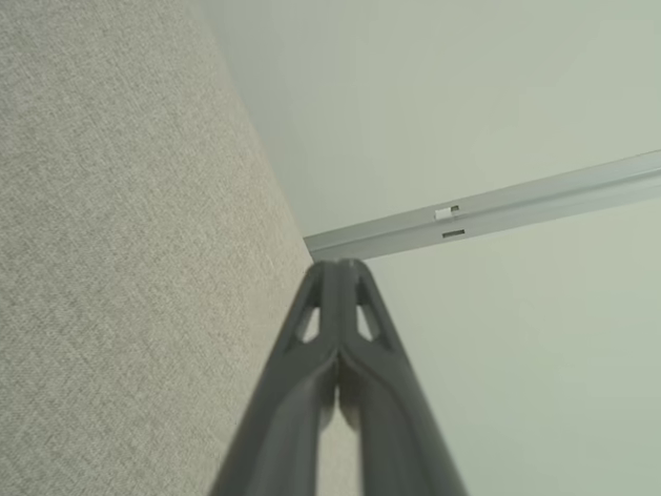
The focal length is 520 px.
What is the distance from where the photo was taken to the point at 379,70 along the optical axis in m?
0.660

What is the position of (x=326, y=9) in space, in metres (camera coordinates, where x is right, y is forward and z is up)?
(-0.002, 0.631, 0.299)

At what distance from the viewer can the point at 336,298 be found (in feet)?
0.293

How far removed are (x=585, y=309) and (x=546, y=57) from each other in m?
0.420

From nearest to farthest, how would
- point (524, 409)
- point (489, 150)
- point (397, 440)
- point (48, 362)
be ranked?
point (397, 440) < point (48, 362) < point (489, 150) < point (524, 409)

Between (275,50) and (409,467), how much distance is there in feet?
2.217

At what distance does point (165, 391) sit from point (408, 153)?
558 mm

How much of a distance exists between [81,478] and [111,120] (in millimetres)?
156

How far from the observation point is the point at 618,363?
875 millimetres

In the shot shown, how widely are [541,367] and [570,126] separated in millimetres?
447

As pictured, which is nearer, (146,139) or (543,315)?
(146,139)

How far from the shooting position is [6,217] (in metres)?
0.174

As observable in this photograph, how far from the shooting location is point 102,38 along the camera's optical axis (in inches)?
9.67

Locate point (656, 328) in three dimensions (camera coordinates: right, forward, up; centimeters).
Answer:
(53.8, 82.7, -13.1)

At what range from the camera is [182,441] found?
0.234 metres

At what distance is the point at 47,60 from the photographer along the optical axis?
209 mm

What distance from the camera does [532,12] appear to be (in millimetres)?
595

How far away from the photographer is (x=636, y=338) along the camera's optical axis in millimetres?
844

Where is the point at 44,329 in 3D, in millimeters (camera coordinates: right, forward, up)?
(-101, 179, -29)

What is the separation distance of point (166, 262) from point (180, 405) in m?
0.070

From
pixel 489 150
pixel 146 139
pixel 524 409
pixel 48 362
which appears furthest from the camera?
pixel 524 409

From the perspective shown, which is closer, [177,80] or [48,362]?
[48,362]
